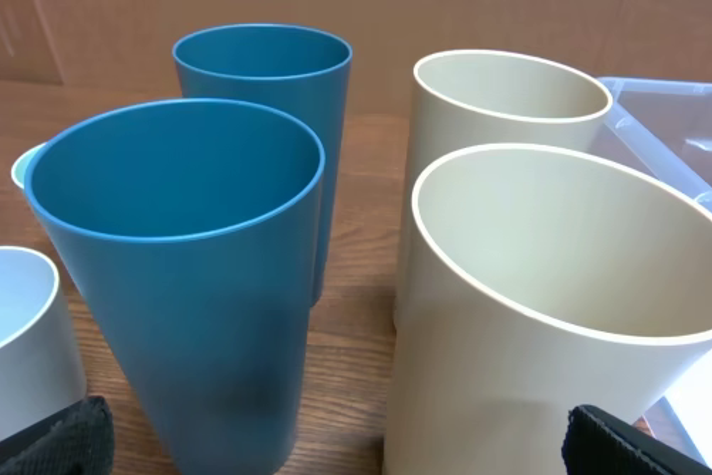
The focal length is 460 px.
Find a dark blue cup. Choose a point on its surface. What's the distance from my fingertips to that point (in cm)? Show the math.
Where the fingertips would meet: at (339, 421), depth ≈ 9.5 cm
Dark blue cup: at (172, 187), depth ≈ 18.8 cm
Ahead = object depth - fingertip depth = 18.8 - 9.5 = 9.3 cm
Right of the fingertips ≈ -6.9 cm
Down from the fingertips ≈ -6.3 cm
Total distance = √(ahead² + right² + down²) = √(9.3² + (-6.9)² + (-6.3)²) = 13.2 cm
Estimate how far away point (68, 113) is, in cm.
54.8
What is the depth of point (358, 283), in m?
0.346
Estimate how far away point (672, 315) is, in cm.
14.1
